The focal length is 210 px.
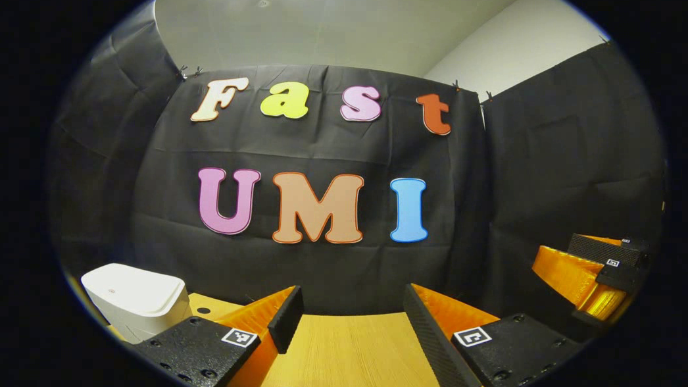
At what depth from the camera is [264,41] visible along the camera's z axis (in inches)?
56.19

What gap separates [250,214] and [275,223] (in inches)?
4.27

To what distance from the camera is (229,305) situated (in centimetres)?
64.4

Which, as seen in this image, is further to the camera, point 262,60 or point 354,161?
point 262,60

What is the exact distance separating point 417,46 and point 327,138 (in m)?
1.706

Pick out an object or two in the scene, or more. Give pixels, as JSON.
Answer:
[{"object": "white desktop bin", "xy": [136, 299]}, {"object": "wooden table", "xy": [343, 357]}]

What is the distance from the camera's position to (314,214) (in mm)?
773

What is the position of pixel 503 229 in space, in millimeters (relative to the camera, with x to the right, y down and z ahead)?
(655, 177, 666)

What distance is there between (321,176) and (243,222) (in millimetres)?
379

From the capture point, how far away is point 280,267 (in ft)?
2.449

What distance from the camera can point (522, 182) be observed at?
1.956 feet

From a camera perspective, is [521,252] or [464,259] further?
[464,259]

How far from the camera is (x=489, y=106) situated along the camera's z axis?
0.782 metres

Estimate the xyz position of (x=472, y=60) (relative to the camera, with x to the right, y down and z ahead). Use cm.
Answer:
(94.8, -112.8, 102.2)

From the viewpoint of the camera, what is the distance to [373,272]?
75.7 cm

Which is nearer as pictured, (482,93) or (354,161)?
(354,161)

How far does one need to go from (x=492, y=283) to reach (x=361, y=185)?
2.411 feet

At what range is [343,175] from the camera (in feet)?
2.595
